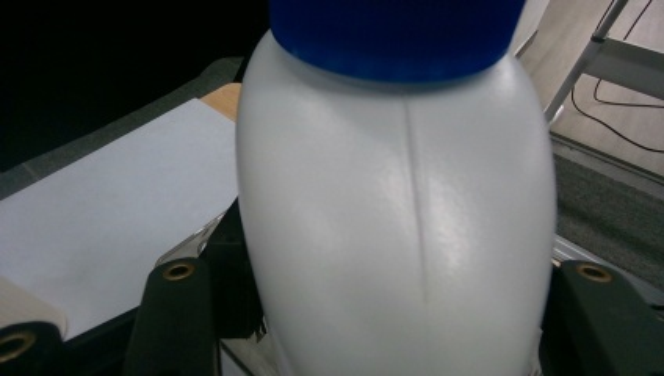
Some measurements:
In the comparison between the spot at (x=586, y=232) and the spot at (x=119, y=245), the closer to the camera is the spot at (x=119, y=245).
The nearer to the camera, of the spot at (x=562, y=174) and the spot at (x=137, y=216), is the spot at (x=137, y=216).
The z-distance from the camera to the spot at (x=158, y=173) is 421 mm.
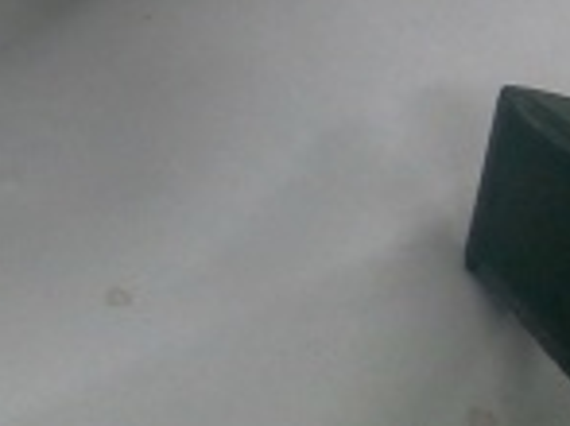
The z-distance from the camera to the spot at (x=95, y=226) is 103 mm.
